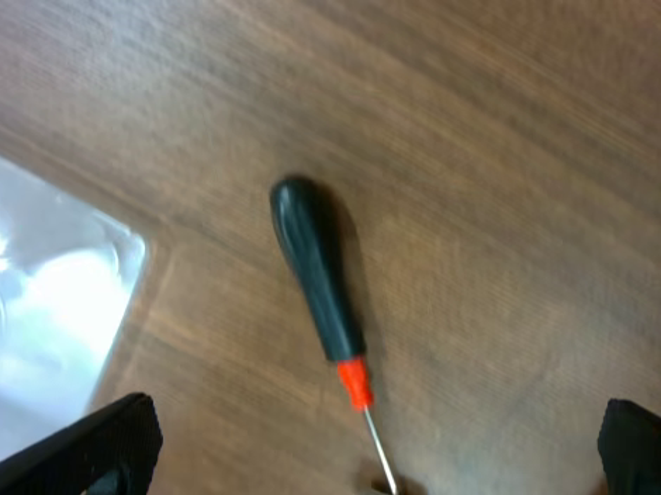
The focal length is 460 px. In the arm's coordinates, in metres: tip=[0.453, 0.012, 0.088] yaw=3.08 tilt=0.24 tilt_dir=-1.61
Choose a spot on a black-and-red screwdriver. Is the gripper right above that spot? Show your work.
Black-and-red screwdriver: pixel (305, 227)
Spot straight below the gripper: (380, 290)
Gap right in the picture ≈ -0.028 m
Gap up in the picture ≈ 0.029 m
Picture right, in the arm's axes = (cos(yaw), sin(yaw)) = (cos(3.08), sin(3.08)) = (-0.998, 0.062)
Picture up, in the arm's axes = (-sin(yaw), cos(yaw)) = (-0.062, -0.998)
Move = gap right × picture right + gap up × picture up = -0.028 × (-0.998, 0.062) + 0.029 × (-0.062, -0.998) = (0.026, -0.031) m
Target = tip + move = (0.453, 0.012) + (0.026, -0.031) = (0.479, -0.019) m
Distance to move = √(0.026² + (-0.031)²) = 0.040 m
Lined up (within 0.02 m)? 0.040 ≥ 0.02, so no
